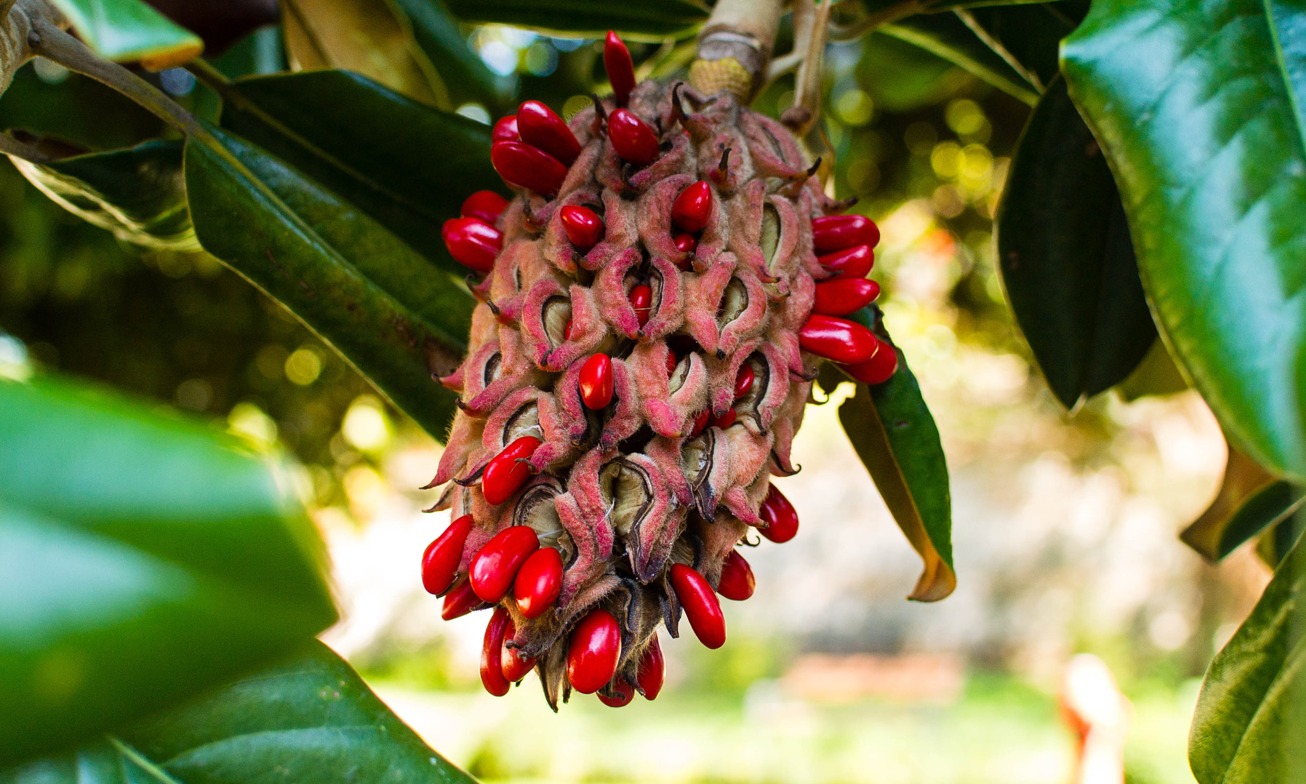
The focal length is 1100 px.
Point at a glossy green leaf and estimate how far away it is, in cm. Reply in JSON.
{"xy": [1070, 256], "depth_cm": 24.5}
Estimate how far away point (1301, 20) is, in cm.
15.0
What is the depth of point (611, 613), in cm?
15.5
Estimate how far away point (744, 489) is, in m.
0.161
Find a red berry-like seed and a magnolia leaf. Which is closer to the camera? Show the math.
Red berry-like seed: at (494, 655), depth ≈ 15.6 cm
Magnolia leaf: at (907, 472), depth ≈ 19.3 cm
Comparison: 15.6 < 19.3
Closer: red berry-like seed
